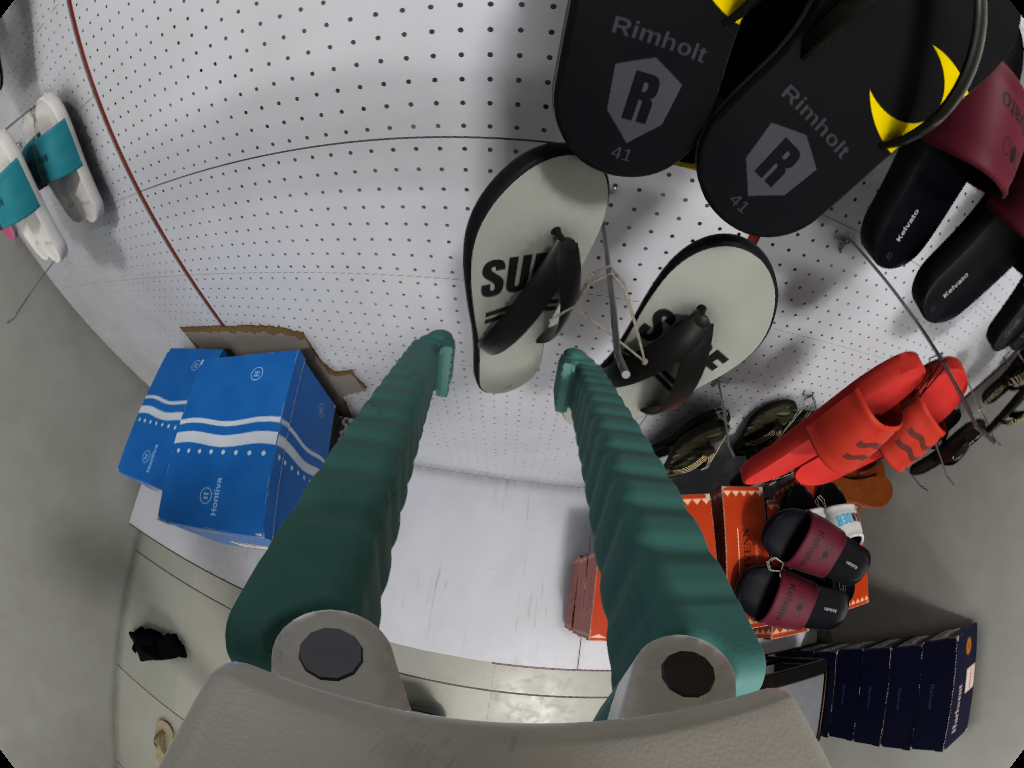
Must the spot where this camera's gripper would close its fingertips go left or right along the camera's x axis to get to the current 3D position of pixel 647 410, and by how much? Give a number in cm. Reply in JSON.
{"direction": "right", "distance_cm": 12.5}

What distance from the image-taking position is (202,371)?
1.815 feet

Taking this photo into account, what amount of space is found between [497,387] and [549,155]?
239 mm

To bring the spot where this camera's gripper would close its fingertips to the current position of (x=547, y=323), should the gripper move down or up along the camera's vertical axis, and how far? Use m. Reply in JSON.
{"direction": "up", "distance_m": 0.039}

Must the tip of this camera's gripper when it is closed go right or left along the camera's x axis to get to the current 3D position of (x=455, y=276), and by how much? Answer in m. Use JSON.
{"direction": "left", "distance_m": 0.069}

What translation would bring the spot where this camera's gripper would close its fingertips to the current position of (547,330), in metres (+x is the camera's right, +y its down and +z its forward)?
(0.036, -0.034, 0.016)

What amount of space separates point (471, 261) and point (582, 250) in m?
0.082

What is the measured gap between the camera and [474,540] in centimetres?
104.8

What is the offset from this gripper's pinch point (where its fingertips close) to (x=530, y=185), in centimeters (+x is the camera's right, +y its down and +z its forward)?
(1.6, -10.0, -10.9)

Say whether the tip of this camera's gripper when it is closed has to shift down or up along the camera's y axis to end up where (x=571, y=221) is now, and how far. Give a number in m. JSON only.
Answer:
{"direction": "up", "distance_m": 0.093}

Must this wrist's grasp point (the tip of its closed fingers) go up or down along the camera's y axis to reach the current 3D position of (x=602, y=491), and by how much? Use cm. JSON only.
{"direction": "down", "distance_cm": 4.9}

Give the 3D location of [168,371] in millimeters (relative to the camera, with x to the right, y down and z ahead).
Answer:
(-796, -29, 624)

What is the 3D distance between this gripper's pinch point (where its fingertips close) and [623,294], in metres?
0.250

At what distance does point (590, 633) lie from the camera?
665mm

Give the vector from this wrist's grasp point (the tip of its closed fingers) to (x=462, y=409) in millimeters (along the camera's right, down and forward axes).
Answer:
(-100, 66, 497)

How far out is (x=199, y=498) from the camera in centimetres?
42.9

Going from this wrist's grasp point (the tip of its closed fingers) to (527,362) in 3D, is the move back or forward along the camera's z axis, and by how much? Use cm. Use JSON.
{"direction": "forward", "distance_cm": 5.7}

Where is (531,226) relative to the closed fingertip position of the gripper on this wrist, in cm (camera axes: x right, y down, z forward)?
(1.8, -8.6, -8.2)

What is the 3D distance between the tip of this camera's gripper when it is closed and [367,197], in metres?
0.277

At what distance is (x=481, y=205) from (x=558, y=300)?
0.113 meters
